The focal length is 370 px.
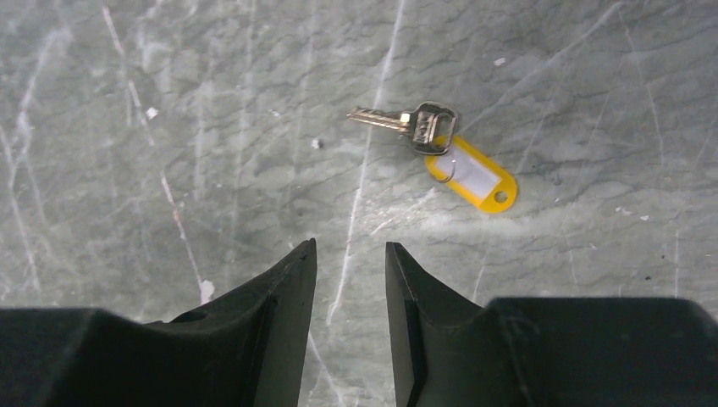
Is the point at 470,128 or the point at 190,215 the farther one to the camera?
the point at 190,215

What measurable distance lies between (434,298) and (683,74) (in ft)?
0.470

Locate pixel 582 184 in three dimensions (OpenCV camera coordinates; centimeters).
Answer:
(10.0, -0.8, 16.7)

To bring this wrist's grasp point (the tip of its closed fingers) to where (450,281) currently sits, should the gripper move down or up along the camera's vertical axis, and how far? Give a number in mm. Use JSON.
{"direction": "down", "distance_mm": 26}

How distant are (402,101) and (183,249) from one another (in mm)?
188

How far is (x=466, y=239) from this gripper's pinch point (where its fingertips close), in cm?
7.4

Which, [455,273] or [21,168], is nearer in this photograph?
[455,273]

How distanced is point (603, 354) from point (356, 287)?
20.1 centimetres

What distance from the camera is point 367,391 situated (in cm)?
25.6

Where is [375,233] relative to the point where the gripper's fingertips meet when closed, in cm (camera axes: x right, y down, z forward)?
(1.1, -0.1, 6.0)

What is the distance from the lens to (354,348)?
24.5 centimetres

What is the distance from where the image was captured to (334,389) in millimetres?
265

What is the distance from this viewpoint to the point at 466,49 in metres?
0.162

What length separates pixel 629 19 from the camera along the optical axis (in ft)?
0.464

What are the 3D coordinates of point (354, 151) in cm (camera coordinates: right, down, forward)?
(-0.6, -2.7, 19.5)

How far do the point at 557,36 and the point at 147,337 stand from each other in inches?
6.79

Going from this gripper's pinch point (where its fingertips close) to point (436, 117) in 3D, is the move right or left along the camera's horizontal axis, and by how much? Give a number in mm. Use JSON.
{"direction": "right", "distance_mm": 39}

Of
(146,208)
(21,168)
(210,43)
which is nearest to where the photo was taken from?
(210,43)

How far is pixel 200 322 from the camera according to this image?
6.7 centimetres

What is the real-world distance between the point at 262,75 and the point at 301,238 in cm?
9.6

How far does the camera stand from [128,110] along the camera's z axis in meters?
0.231

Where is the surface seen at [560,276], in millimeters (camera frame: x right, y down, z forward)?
(99, 38, 186)

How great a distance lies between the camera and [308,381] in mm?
270

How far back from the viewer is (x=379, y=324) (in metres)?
0.231

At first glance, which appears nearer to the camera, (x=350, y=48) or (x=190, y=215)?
(x=350, y=48)

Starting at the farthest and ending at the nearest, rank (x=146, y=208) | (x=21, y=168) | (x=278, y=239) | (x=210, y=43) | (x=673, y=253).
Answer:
(x=21, y=168) > (x=146, y=208) > (x=278, y=239) > (x=210, y=43) > (x=673, y=253)

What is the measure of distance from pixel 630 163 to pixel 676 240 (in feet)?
0.140
